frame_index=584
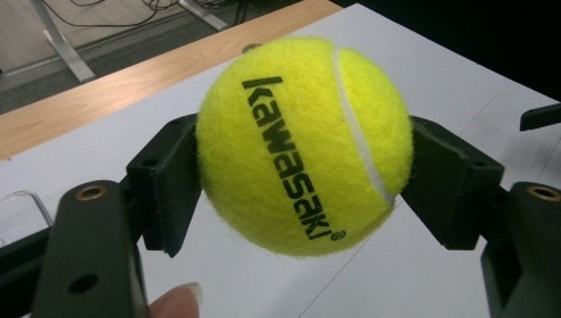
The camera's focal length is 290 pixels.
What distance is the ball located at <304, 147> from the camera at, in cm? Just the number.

7.6

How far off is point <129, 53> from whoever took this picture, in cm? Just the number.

165.5

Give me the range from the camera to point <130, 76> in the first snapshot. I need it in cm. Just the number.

42.0

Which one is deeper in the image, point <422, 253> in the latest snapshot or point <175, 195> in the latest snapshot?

point <422, 253> in the latest snapshot

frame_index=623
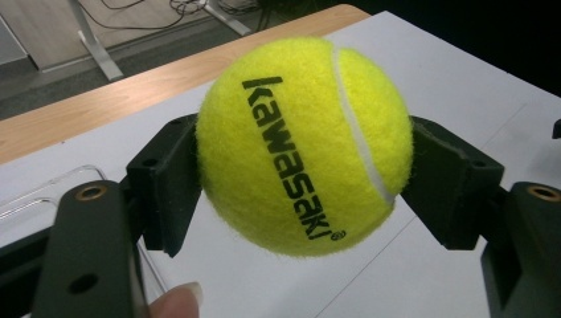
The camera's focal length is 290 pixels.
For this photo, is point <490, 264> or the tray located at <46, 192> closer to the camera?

point <490, 264>

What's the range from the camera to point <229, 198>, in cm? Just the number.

8.7

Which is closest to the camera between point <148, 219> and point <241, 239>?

point <148, 219>

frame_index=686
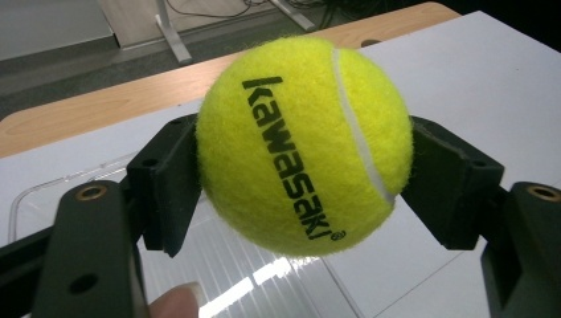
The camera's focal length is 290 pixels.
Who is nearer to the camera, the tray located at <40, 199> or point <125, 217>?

point <125, 217>

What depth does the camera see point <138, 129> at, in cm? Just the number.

32.7

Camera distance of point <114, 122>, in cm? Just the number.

36.5

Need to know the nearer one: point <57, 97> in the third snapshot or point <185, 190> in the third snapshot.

point <185, 190> in the third snapshot

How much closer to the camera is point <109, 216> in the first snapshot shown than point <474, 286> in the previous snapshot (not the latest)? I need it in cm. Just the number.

18.4

